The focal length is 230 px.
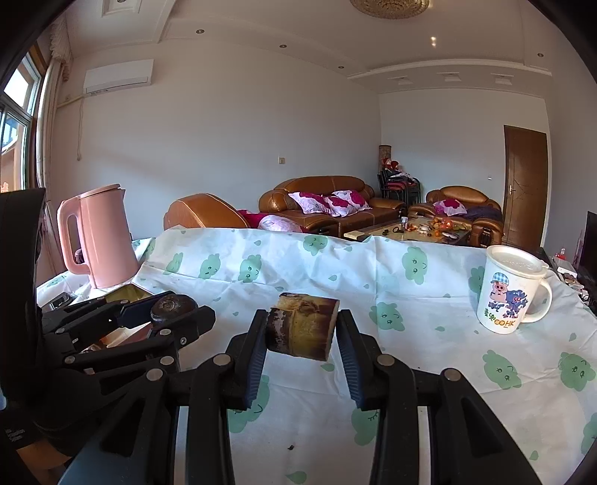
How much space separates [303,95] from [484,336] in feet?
11.904

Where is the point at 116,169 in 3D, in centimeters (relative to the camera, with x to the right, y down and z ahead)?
(-186.9, -88.6, 163.1)

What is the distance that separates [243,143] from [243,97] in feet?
2.118

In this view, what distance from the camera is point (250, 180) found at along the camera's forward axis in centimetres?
269.4

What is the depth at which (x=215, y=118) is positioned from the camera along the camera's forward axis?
85.70 inches

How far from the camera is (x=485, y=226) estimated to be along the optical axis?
236.9 centimetres

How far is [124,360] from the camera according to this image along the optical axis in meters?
0.078

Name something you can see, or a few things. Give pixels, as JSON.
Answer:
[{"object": "white cartoon mug", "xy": [513, 289]}, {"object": "pink kettle", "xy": [103, 239]}]

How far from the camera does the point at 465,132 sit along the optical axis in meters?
2.851

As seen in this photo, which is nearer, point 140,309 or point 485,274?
point 140,309

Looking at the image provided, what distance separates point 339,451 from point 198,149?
2.719 metres

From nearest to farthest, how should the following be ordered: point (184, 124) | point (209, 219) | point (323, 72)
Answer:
point (209, 219) < point (184, 124) < point (323, 72)

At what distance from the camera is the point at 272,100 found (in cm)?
255.2

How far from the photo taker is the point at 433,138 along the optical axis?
3.365 metres

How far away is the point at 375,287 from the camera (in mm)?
344

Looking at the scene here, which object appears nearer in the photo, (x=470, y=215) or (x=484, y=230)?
(x=484, y=230)

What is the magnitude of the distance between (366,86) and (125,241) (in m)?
4.892

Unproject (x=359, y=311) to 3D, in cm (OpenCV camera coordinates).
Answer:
(7.7, 7.3, 29.1)
